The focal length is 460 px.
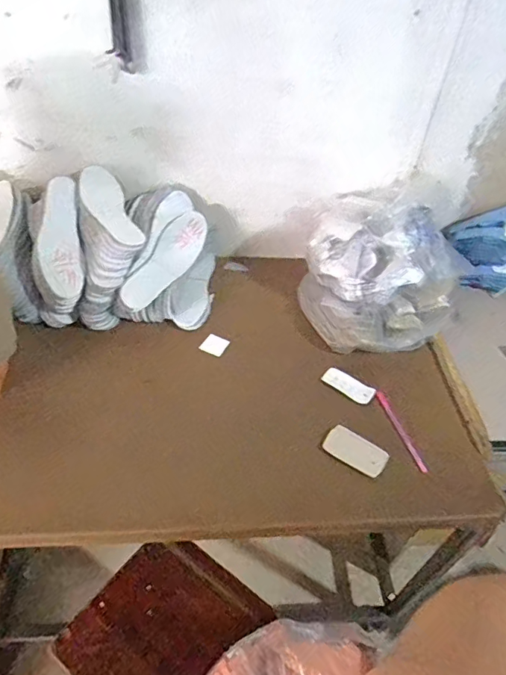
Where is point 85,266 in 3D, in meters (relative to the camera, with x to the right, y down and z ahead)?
(-0.338, -0.142, 0.938)

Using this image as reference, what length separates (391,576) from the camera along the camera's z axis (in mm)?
1263

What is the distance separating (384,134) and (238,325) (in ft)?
1.900

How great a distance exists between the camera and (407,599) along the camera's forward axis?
1228mm

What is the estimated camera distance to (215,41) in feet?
2.958

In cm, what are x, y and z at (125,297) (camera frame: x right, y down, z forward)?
(-26.8, -8.4, 97.4)

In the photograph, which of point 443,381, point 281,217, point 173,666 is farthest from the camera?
point 281,217

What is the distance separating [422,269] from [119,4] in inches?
30.37

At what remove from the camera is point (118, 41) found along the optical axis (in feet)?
2.834

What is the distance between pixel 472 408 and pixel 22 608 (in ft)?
3.813

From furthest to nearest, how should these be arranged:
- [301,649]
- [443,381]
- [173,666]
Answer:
[443,381] > [173,666] > [301,649]

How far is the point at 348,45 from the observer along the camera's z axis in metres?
1.001

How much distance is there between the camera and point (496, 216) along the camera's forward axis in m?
1.099

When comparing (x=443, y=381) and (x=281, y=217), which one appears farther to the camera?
(x=281, y=217)

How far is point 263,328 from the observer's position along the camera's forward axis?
1.043m

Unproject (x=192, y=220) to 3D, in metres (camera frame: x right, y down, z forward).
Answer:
(-0.135, -0.263, 1.044)

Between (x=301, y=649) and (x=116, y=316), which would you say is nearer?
(x=301, y=649)

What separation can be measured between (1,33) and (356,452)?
1.003 meters

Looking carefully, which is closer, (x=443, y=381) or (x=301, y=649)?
(x=301, y=649)

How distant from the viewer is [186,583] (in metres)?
0.898

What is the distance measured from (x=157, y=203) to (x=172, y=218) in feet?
0.170

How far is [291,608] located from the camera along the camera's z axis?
4.447 feet

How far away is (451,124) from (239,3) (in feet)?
1.802
